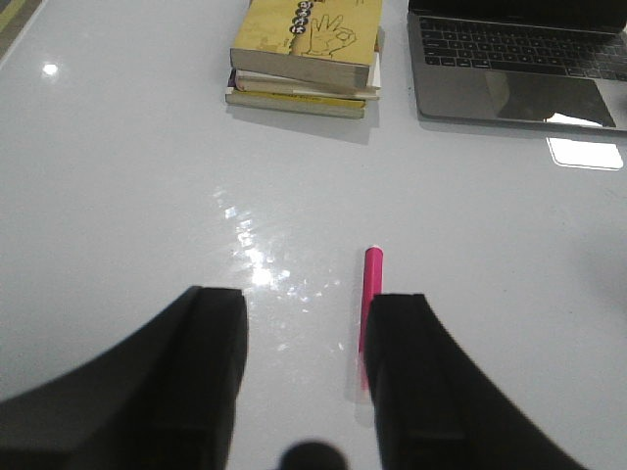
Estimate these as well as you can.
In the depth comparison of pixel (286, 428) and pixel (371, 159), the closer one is pixel (286, 428).
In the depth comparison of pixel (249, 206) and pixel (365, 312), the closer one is pixel (365, 312).
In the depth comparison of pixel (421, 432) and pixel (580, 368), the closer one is pixel (421, 432).
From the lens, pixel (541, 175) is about 50.0 centimeters away.
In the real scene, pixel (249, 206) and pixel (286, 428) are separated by 19.8 centimeters, point to point.
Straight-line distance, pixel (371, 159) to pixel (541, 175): 17.6 centimeters.
